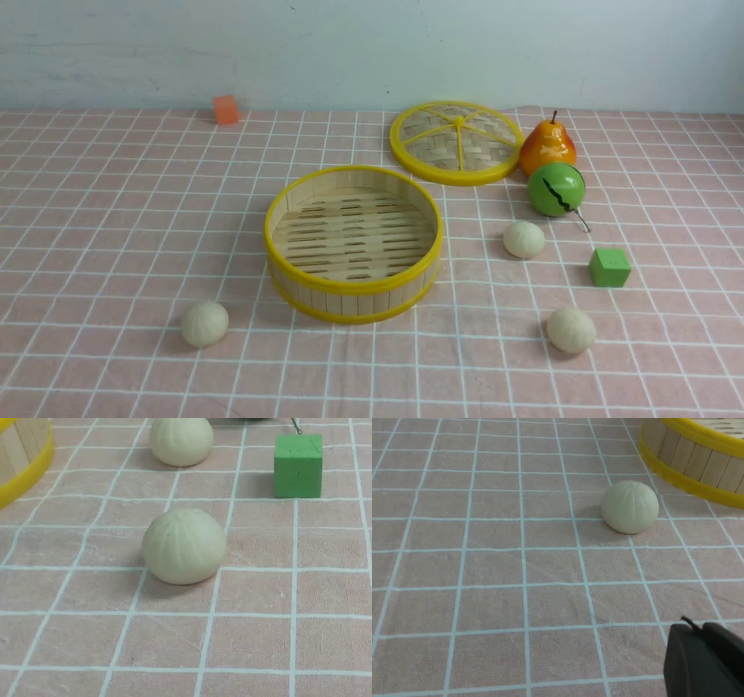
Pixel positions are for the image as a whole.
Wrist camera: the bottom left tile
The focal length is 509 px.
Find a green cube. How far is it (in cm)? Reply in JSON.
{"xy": [298, 466], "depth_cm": 38.1}
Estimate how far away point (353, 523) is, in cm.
37.1
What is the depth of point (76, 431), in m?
0.499
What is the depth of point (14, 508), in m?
0.407
